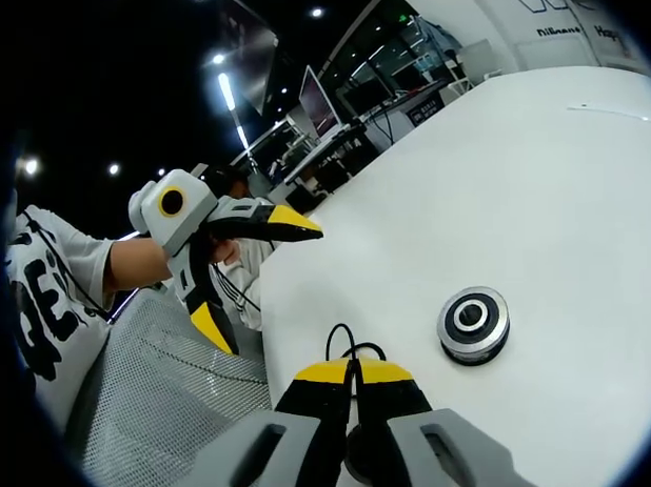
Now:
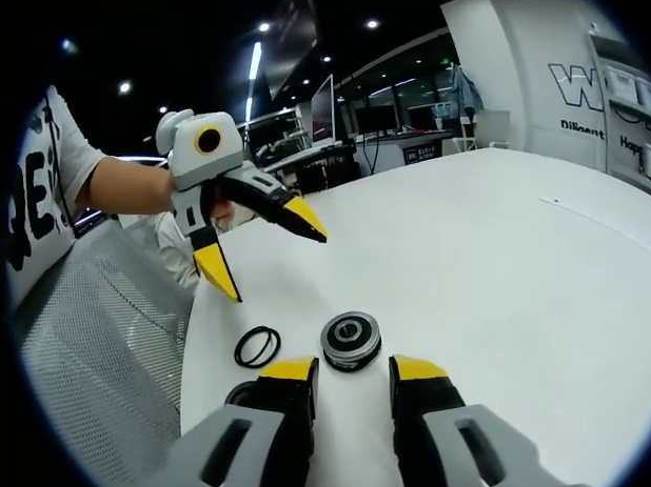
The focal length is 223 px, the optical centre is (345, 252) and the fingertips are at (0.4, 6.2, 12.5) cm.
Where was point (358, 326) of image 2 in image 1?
[482, 307]
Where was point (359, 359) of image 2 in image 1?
[493, 345]
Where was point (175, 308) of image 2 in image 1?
[246, 353]
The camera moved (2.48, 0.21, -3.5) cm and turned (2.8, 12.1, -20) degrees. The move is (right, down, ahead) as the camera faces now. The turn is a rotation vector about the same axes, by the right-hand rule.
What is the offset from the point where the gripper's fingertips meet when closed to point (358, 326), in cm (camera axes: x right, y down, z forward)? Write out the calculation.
Match in image 1: (482, 307)
Lens distortion: too large to triangulate
Depth by eye ≈ 14.6 cm
Right of the camera ≈ 0.9 cm
Down from the camera ≈ 5.0 cm
From the fingertips = (right, down, depth) - fingertips = (0.9, 5.0, 14.6) - (0.4, 6.2, 12.5) = (0.5, -1.2, 2.1) cm
If I closed now, would that point be between the fingertips? no
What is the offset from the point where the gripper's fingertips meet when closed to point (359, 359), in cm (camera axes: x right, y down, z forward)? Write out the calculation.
Match in image 1: (493, 345)
Lens distortion: too large to triangulate
Depth by eye ≈ 13.3 cm
Right of the camera ≈ 0.9 cm
Down from the camera ≈ 6.9 cm
From the fingertips = (right, down, depth) - fingertips = (0.9, 6.9, 13.3) - (0.4, 6.2, 12.5) = (0.5, 0.7, 0.8) cm
If I closed now, would that point be between the fingertips? maybe
